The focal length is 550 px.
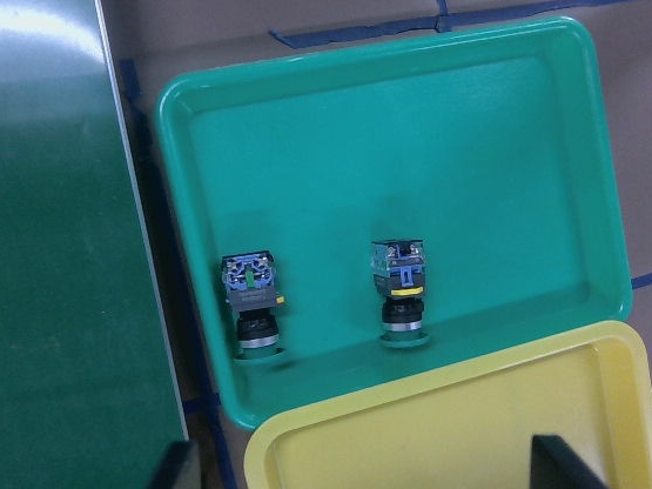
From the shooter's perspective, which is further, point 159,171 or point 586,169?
point 586,169

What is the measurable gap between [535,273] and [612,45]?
0.200m

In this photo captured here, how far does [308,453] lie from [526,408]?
0.185 m

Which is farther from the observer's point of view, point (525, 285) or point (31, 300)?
point (525, 285)

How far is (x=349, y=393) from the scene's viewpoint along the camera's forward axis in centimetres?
39.2

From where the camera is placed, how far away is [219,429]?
1.320ft

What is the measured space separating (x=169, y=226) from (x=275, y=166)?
8.7 cm

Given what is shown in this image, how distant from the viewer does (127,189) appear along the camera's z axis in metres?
0.315

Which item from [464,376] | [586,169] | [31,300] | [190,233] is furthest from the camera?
[586,169]

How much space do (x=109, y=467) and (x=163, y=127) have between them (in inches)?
8.42

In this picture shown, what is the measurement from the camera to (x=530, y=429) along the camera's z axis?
45.3 centimetres

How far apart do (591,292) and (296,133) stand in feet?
0.910

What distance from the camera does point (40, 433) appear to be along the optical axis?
12.20 inches

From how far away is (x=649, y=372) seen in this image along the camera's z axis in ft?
1.429

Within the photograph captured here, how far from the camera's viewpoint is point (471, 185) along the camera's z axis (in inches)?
17.08

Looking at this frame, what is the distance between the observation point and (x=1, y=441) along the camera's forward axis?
12.02 inches

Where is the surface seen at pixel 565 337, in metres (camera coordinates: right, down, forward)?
(0.184, 0.072, 0.421)

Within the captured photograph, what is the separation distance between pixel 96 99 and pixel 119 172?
0.042 meters

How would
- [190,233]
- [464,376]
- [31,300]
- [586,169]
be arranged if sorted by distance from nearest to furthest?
[31,300], [190,233], [464,376], [586,169]

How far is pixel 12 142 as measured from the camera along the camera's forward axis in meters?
0.301

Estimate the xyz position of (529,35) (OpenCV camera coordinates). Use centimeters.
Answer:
(15.5, -15.9, 42.1)

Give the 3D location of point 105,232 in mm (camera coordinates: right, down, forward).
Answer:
(-127, -7, 313)

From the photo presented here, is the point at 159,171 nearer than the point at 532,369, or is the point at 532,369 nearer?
the point at 159,171
